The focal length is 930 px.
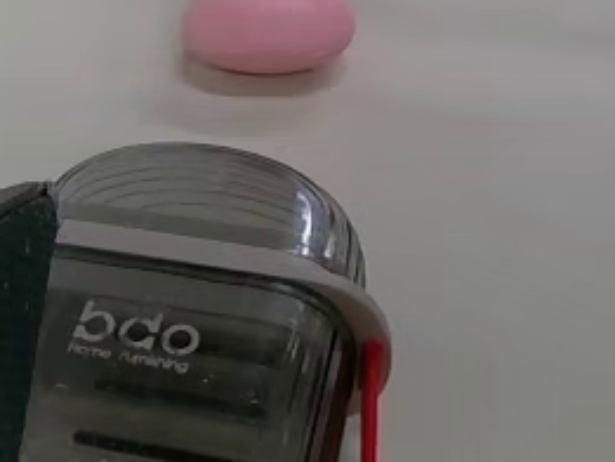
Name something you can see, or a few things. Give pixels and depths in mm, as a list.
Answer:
- red clasp [364, 427]: 163 mm

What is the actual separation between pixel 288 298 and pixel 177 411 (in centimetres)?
2.7

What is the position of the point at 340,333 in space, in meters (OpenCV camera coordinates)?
(0.006, 0.017, 0.158)

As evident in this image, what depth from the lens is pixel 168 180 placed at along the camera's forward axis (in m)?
0.174

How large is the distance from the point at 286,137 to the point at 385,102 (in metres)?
0.033

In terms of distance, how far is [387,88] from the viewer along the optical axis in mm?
265

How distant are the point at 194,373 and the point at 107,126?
12.0 centimetres

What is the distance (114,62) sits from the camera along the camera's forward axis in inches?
10.61

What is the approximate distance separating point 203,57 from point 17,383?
0.183m

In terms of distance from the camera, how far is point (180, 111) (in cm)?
25.4

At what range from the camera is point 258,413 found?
0.469 ft

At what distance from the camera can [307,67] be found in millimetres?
260

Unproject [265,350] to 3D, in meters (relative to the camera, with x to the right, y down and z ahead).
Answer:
(-0.007, 0.019, 0.149)

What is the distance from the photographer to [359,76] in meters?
0.268

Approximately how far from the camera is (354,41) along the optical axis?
0.918 ft
